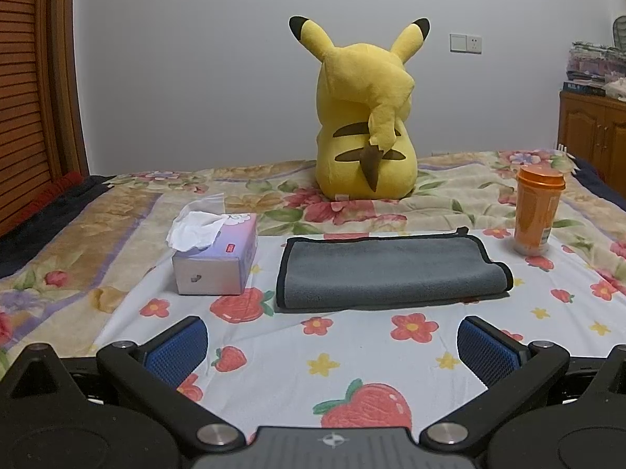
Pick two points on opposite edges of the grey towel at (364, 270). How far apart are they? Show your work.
Real size: about 29.8 cm
Opposite edges: (278, 276), (502, 263)
Size in the image = sqrt((502 - 278)^2 + (276 - 263)^2) = 224 px
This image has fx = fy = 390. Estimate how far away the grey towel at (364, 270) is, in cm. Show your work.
Distance from the camera = focal length * real size / size in the image = 390 * 29.8 / 224 = 51.9 cm
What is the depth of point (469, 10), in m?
1.629
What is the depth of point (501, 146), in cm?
192.1
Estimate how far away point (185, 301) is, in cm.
47.1
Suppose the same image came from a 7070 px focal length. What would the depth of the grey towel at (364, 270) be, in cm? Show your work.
Distance from the camera = focal length * real size / size in the image = 7070 * 29.8 / 224 = 940.6 cm
